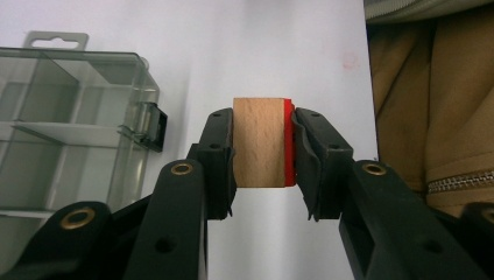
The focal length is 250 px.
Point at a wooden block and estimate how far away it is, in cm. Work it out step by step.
Location: (260, 142)
Edges: (264, 98), (264, 187)
Apparent size = 187 - 98 = 89 px
Actual size ~ 3.1 cm
Depth = focal length * actual size / apparent size = 250 * 3.1 / 89 = 8.7 cm
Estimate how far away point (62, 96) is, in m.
0.176
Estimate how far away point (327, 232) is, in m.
0.160
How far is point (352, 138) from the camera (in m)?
0.179
